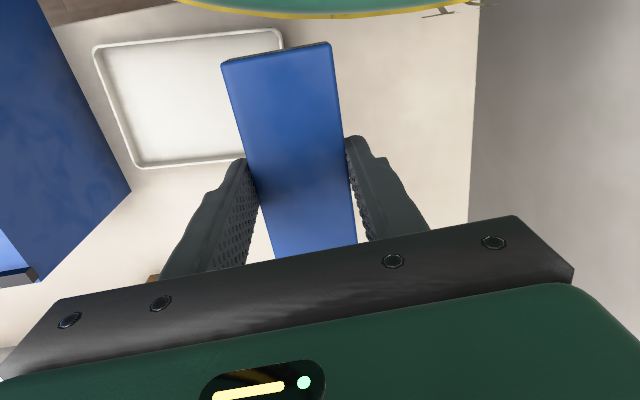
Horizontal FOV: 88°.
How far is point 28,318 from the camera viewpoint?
0.468m

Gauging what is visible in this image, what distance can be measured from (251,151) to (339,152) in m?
0.044

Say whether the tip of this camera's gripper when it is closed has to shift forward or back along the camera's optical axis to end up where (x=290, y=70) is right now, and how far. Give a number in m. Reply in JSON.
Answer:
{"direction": "back", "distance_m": 0.038}

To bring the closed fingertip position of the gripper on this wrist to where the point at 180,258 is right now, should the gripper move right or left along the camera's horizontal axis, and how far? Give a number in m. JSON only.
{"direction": "left", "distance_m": 0.033}

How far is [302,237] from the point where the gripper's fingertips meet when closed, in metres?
0.040

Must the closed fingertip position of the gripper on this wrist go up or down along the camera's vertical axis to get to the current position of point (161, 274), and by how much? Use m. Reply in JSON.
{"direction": "down", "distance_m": 0.041}

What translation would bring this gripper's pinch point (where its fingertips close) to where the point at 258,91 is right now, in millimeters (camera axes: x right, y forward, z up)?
(-17, -34, 31)

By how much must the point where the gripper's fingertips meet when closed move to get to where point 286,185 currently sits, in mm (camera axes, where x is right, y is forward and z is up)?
(-7, -11, -11)

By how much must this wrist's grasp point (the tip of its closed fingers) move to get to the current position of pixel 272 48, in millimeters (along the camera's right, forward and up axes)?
(-34, 129, 125)

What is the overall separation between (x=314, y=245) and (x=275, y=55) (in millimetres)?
103

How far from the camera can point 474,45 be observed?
0.322 m

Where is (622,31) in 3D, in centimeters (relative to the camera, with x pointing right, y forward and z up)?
(46.8, 51.4, 26.1)

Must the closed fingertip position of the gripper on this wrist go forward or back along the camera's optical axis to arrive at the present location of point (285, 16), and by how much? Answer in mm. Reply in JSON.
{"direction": "back", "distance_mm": 23}

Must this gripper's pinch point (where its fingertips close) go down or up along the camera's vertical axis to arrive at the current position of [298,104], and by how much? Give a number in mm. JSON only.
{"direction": "up", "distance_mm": 26}

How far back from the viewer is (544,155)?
2.452 feet

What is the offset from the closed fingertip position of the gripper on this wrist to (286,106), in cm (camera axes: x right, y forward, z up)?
(-0.5, -3.0, 2.5)

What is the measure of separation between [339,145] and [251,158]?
0.145ft

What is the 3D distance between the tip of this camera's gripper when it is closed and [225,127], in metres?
0.194

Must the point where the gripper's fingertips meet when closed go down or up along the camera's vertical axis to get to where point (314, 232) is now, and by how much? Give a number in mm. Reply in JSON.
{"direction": "down", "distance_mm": 37}

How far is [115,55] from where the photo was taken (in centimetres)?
31.1
